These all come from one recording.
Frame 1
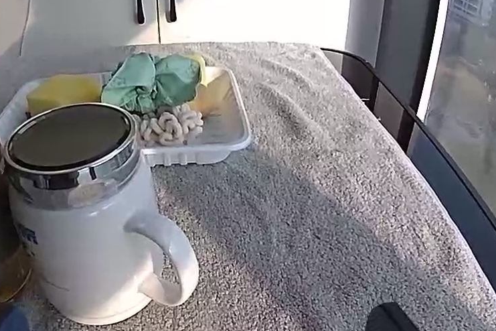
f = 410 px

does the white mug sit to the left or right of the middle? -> left
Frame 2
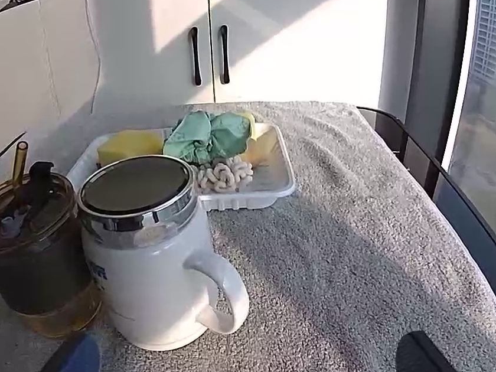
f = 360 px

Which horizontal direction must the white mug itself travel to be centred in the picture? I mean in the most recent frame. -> right
